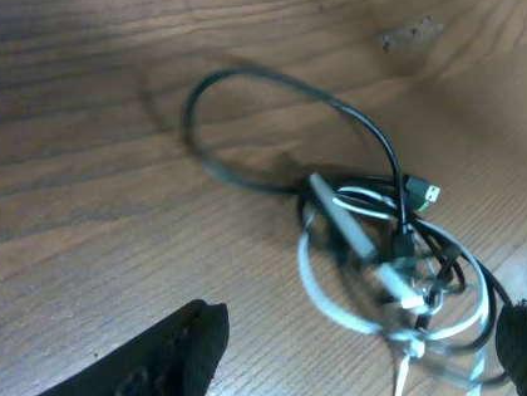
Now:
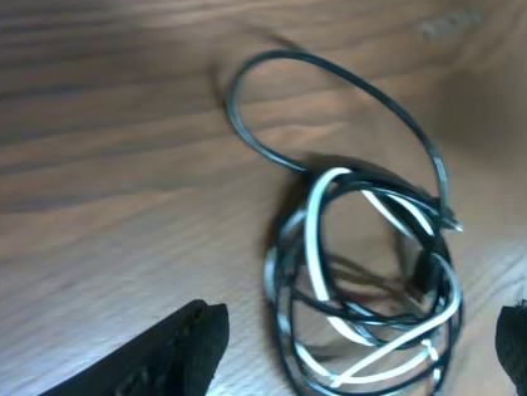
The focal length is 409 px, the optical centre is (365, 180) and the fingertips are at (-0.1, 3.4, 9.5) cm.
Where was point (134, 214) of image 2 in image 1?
[71, 247]
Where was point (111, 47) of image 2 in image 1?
[41, 75]
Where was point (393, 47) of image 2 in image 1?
[353, 60]
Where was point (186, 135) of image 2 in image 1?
[126, 162]
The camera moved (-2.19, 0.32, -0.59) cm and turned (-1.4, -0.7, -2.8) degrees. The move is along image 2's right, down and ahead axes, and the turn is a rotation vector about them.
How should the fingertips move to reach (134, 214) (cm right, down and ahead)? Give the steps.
Match in image 1: (71, 247)
Lens distortion: small
With the camera's turn undone = (71, 247) rotated by (1.4, 0.7, 2.8) degrees = (77, 222)
Disparity in x = 77 − 134 = -57 px
Pixels from centre = 77 − 365 = -288 px
Depth = (focal length × move right − pixels from centre × move ahead) ÷ disparity = (409 × (-2.19) − (-288) × (-0.59)) ÷ (-57) = (-895.71 − 169.92) ÷ (-57) = -1065.63 ÷ (-57) = 18.7 cm
Right of the camera = (x − centre x) × depth ÷ focal length = (134 − 365) × 18.7 ÷ 409 = -10.6 cm
Down from the camera = (y − centre y) × depth ÷ focal length = (214 − 180) × 18.7 ÷ 409 = 1.6 cm
From the fingertips = (right, down, depth) − fingertips = (-10.6, 1.6, 18.7) − (-0.1, 3.4, 9.5) = (-10.5, -1.8, 9.2) cm
Would the fingertips close on that exact spot? no
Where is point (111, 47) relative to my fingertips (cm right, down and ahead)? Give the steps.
Match in image 1: (41, 75)
Lens distortion: small
With the camera's turn undone = (41, 75) rotated by (1.4, 0.7, 2.8) degrees = (53, 50)
Disparity in x = 53 − 111 = -58 px
Pixels from centre = 53 − 365 = -312 px
Depth = (focal length × move right − pixels from centre × move ahead) ÷ disparity = (409 × (-2.19) − (-312) × (-0.59)) ÷ (-58) = (-895.71 − 184.08) ÷ (-58) = -1079.79 ÷ (-58) = 18.6 cm
Right of the camera ≈ -11.7 cm
Down from the camera ≈ -6.1 cm
From the fingertips = (right, down, depth) − fingertips = (-11.7, -6.1, 18.6) − (-0.1, 3.4, 9.5) = (-11.6, -9.5, 9.1) cm
Would the fingertips close on that exact spot? no
